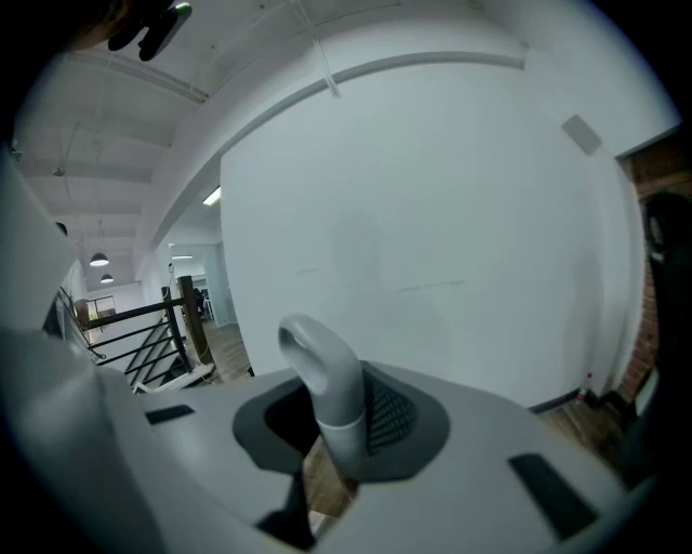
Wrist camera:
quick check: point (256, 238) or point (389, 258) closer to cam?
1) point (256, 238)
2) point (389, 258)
2
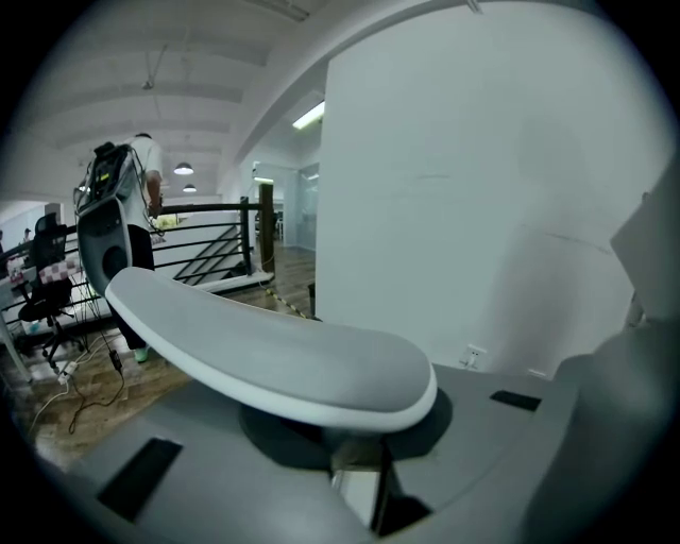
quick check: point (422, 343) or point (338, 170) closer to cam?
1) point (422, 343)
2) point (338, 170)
1
